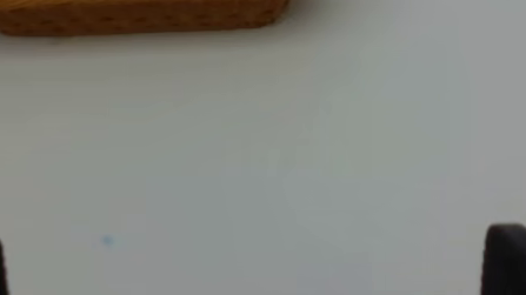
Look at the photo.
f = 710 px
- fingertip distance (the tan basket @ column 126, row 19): 16.9 in.
